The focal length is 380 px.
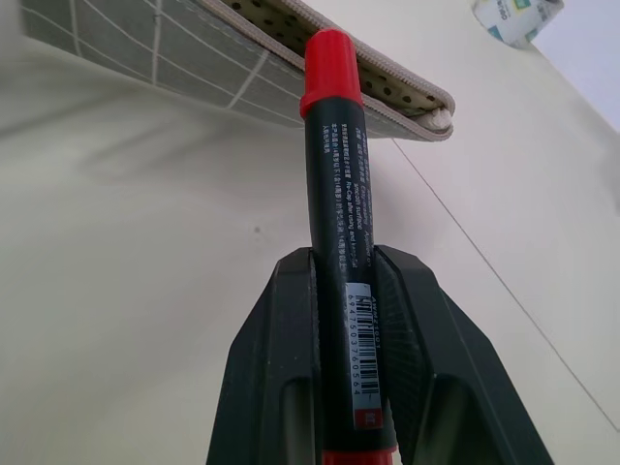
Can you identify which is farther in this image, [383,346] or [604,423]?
[604,423]

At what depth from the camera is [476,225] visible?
0.934 ft

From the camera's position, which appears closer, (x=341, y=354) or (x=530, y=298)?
(x=341, y=354)

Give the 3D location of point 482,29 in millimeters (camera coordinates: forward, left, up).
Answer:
(494, -230, 265)

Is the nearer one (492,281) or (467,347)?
(467,347)

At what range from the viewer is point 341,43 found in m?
0.107

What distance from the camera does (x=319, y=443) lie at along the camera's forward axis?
6.0cm

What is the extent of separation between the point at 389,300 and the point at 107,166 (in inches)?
6.42

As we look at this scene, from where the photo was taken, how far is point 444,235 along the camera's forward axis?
0.266 meters

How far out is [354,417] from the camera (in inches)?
2.84

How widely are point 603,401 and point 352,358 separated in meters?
0.260

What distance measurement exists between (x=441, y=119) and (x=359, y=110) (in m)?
0.073

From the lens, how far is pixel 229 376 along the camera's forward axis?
0.060 metres

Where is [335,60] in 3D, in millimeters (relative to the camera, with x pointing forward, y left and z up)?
(103, -8, 47)

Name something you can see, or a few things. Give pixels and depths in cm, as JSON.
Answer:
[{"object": "red marker", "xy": [334, 174], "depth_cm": 9.2}]

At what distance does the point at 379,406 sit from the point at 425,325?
0.021m

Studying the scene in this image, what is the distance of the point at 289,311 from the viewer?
0.216 feet

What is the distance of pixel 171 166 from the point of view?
0.197 m
